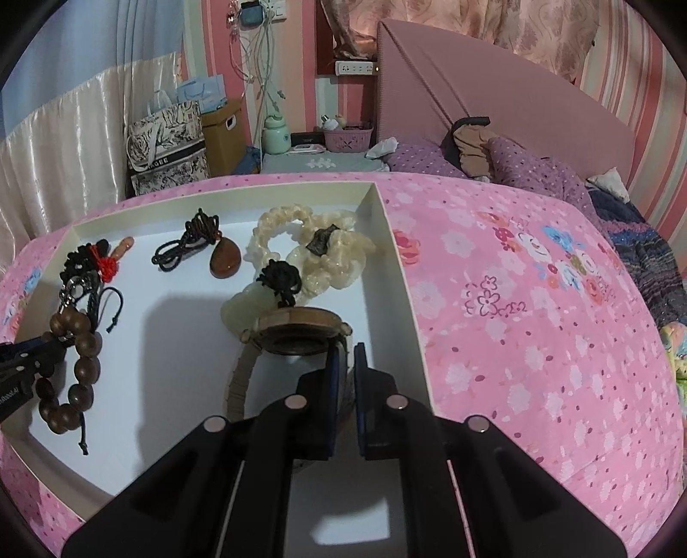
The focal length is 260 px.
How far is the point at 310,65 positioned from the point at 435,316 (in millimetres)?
1070

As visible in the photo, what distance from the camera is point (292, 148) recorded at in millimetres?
976

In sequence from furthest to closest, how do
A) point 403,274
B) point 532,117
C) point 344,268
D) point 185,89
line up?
point 532,117
point 185,89
point 344,268
point 403,274

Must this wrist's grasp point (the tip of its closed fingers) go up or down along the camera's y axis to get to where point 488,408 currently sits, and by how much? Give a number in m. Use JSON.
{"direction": "down", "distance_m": 0.031}

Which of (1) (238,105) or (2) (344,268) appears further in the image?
(1) (238,105)

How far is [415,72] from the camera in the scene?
0.72m

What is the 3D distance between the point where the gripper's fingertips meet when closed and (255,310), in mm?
57

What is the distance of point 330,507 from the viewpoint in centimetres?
9.0

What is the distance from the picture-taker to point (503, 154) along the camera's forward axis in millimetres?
691

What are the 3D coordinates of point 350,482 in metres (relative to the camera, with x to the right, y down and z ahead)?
(0.003, 0.094, 0.098)

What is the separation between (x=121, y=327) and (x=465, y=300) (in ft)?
0.79

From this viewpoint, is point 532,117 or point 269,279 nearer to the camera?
point 269,279

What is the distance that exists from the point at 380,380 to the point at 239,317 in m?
0.09

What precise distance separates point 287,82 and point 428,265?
1034mm

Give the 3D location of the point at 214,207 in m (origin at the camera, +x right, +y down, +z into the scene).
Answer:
(-0.105, -0.060, 0.190)

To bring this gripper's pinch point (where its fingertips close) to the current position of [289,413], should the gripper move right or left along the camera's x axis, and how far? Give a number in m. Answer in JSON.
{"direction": "left", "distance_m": 0.017}

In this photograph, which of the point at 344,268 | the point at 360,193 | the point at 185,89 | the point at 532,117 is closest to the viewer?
the point at 344,268

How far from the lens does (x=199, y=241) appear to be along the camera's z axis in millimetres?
177

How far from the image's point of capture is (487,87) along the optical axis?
743 millimetres

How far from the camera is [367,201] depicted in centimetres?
19.0

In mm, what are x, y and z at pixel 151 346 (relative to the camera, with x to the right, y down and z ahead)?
(-126, 42, 135)

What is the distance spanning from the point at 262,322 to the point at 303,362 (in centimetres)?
4.4

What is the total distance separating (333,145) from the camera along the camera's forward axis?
949mm

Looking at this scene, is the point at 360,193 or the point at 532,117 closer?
the point at 360,193

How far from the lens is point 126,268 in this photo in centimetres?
17.4

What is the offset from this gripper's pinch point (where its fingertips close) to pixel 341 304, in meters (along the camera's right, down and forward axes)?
(-0.003, -0.023, 0.031)

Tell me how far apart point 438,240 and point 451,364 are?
3.74 inches
